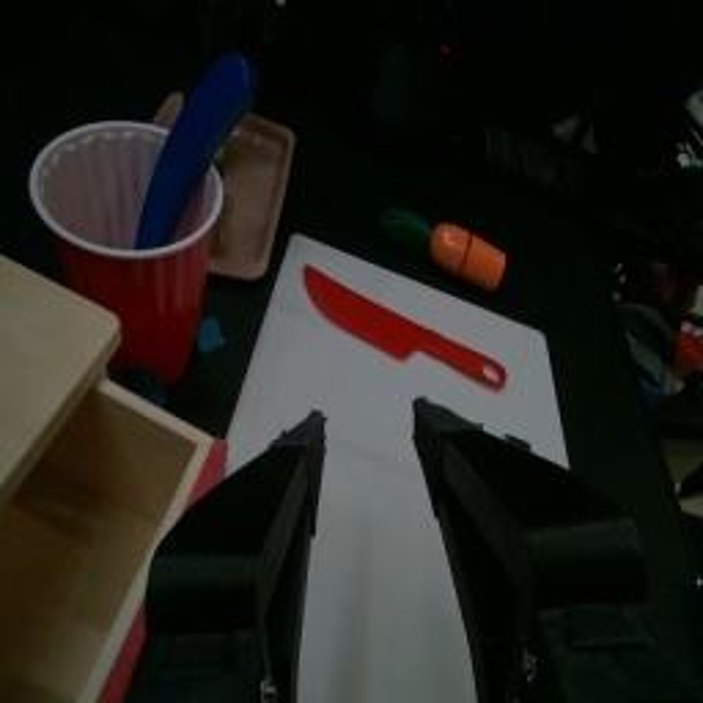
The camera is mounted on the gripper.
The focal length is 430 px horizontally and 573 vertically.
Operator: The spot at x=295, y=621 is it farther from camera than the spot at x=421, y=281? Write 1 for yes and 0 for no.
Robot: 0
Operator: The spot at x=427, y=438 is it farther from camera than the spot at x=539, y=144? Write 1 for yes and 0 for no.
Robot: 0
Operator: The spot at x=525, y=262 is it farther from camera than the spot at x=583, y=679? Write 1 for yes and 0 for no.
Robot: 1
